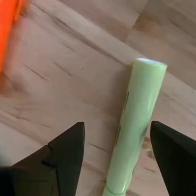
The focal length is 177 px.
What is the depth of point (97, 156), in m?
0.13
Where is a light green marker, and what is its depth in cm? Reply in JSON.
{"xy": [135, 117], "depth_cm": 10.6}
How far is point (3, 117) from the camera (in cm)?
13.0
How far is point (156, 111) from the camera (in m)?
0.12
